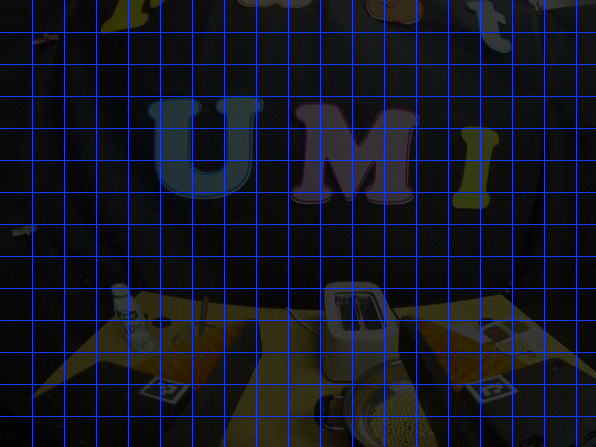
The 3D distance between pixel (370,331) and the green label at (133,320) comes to 47.2 centimetres.
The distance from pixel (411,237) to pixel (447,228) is 13.4 centimetres.
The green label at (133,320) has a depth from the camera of 51.1 centimetres.
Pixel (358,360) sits 46.7 centimetres from the camera.
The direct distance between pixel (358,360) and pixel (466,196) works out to 67.9 centimetres.
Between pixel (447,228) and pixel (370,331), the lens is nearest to pixel (370,331).
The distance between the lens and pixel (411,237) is 85.6 centimetres.
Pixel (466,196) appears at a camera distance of 82.0 centimetres.
